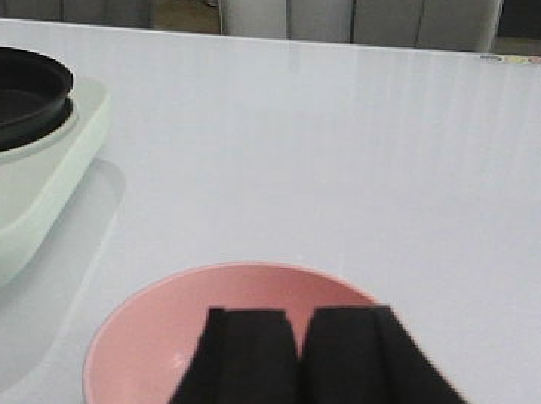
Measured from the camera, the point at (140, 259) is 18 inches away.
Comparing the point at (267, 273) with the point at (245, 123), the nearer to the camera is the point at (267, 273).
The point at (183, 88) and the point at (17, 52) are 8 inches apart.
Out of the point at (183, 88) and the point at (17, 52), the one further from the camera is the point at (183, 88).
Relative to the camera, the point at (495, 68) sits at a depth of 33 inches.
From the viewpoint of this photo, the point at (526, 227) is 21 inches away.
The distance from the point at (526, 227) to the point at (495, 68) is 15 inches.
